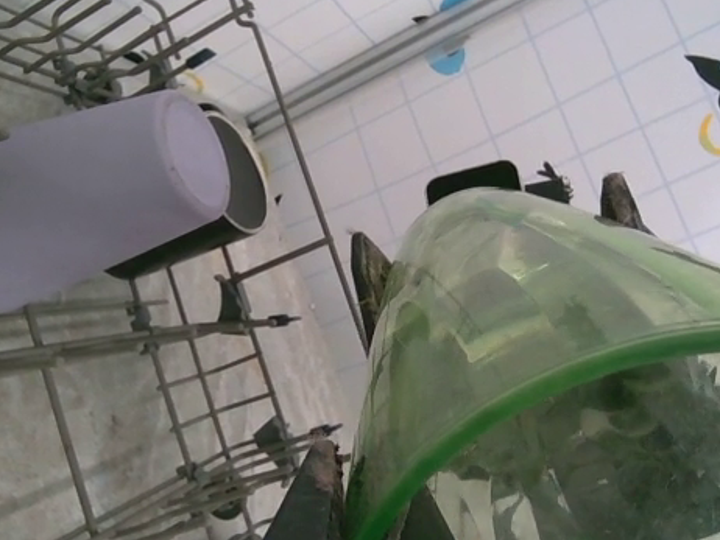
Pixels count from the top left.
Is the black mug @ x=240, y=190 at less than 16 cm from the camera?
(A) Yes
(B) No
B
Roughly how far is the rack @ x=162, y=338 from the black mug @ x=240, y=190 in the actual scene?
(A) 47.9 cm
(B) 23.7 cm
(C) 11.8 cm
C
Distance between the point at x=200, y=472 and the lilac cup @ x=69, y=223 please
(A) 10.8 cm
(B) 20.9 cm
B
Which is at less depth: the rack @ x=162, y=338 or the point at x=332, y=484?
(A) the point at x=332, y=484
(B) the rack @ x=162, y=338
A
